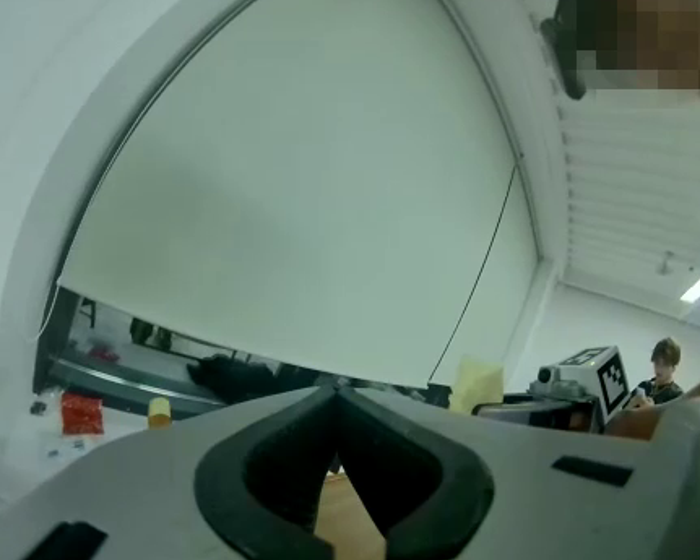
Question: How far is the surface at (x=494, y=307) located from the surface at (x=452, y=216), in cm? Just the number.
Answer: 114.3

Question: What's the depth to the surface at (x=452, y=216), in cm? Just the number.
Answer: 115.1

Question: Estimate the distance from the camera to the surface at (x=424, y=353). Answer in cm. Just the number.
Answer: 130.7

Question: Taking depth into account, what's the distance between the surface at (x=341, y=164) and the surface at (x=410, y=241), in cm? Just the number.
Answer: 43.7

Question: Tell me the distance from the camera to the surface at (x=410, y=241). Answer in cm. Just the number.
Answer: 99.2

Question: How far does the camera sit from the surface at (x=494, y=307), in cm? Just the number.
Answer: 188.8

